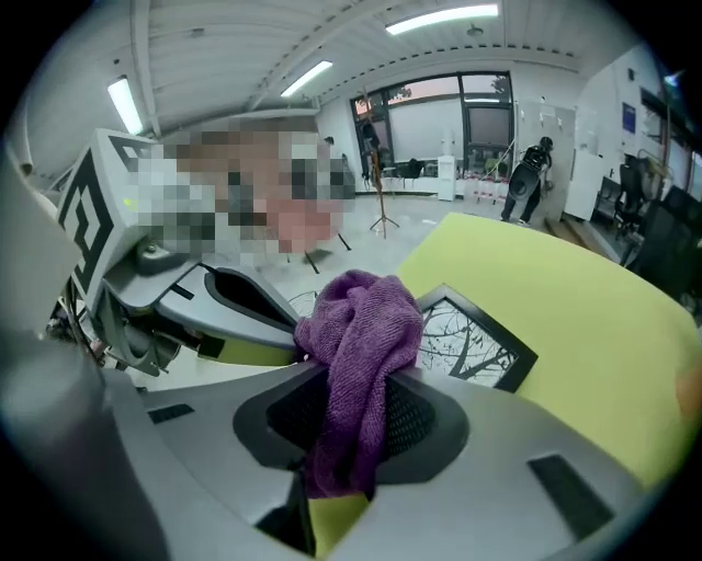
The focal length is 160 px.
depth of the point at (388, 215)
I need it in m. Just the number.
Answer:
2.640
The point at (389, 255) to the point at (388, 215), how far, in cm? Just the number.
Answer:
127.2
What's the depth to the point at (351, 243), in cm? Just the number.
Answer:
208.3
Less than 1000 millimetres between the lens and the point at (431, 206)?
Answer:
Nope.
